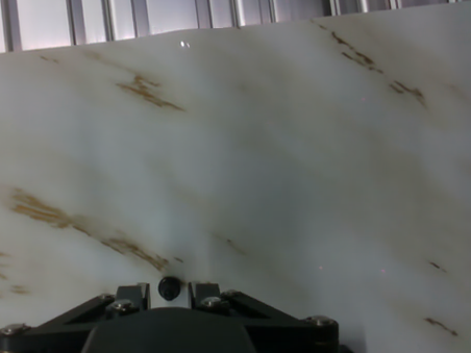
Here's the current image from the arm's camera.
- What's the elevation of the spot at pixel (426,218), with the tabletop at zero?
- 0.0in
